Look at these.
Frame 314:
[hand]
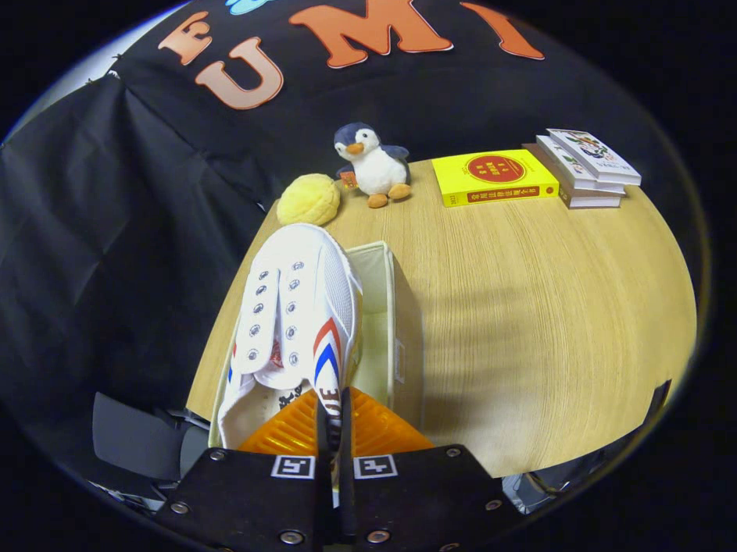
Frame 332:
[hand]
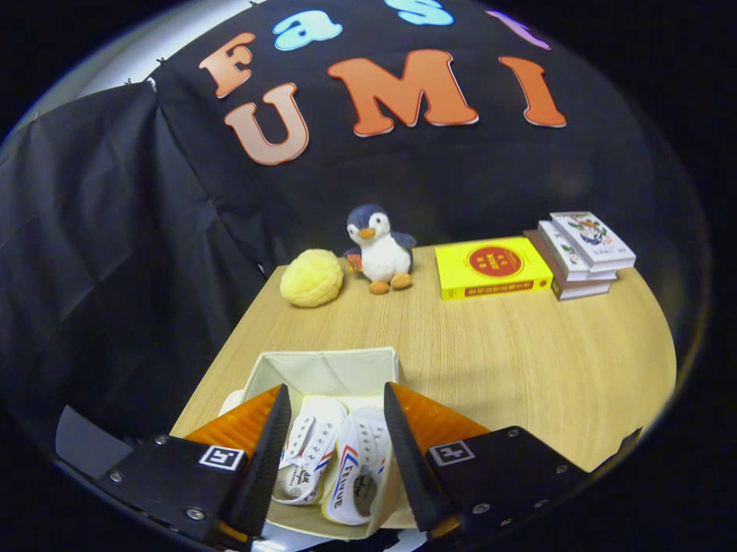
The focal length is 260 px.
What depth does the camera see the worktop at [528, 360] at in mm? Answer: Approx. 369 mm
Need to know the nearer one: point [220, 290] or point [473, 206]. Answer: Point [473, 206]
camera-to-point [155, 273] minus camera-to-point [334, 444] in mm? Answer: Approx. 455 mm
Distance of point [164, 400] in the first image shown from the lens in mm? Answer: Approx. 673 mm
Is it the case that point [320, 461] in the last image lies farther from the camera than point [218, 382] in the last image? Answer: No
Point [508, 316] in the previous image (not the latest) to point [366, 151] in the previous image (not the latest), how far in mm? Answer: Approx. 461 mm
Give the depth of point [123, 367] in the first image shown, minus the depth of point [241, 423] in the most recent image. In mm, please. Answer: 471 mm
